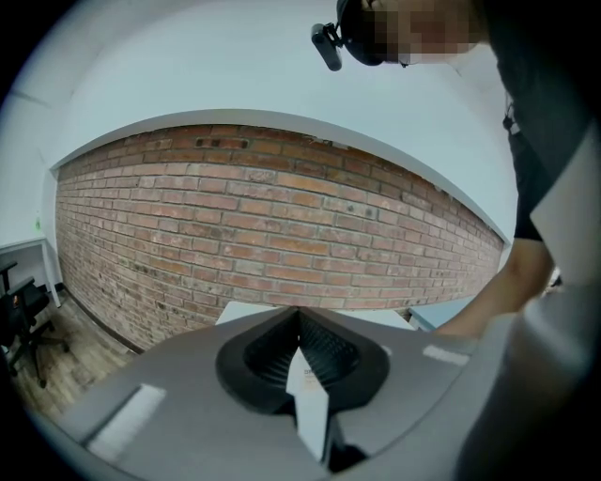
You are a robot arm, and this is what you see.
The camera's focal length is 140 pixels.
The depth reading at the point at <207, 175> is 45.7 cm.
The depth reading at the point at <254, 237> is 51.1 cm.
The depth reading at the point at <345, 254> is 55.9 cm.
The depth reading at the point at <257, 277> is 53.4 cm.
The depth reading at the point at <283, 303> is 56.1 cm.
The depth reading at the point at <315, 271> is 55.5 cm.
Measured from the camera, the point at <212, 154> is 44.8 cm away.
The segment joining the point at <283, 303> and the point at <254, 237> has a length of 29.9 cm.
